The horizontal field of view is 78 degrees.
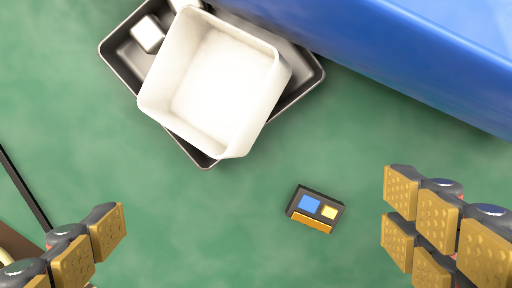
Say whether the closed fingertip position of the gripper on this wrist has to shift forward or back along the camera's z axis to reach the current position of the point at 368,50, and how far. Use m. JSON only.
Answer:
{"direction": "forward", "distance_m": 0.025}

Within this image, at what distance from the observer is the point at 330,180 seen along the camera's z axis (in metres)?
0.327

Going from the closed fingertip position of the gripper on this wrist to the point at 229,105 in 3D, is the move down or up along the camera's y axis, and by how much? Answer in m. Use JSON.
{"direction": "up", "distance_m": 0.068}

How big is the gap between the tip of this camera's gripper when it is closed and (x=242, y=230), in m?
0.184

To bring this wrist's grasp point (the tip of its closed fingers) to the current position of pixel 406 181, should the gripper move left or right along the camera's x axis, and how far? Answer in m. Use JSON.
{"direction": "right", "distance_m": 0.066}

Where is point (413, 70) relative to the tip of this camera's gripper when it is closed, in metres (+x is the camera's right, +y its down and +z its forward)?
(0.096, -0.079, 0.026)

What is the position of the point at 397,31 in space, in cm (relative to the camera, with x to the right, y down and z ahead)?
(6.5, -5.1, 14.6)

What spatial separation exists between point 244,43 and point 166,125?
96 millimetres

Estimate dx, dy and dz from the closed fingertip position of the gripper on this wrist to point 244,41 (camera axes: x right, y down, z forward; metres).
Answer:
(-0.008, -0.119, 0.096)

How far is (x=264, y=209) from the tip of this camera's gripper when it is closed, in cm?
17.2

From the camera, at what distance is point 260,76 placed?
10.60 inches

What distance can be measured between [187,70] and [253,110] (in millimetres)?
95

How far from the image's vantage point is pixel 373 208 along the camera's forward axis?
33.5 cm

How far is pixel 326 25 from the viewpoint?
179 mm

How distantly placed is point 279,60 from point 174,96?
11.6cm

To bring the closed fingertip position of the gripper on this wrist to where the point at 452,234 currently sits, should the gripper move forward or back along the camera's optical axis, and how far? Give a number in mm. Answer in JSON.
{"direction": "back", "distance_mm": 54}

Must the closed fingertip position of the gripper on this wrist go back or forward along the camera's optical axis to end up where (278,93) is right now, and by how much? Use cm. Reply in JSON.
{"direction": "forward", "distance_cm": 8.9}

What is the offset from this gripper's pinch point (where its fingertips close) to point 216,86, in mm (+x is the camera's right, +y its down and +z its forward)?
(-34, -86, 117)

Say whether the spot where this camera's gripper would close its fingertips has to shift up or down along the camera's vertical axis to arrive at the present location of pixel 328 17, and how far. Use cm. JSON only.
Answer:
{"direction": "up", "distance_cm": 10.0}

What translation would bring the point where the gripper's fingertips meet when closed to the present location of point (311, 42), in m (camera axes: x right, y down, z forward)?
(0.041, -0.107, 0.062)
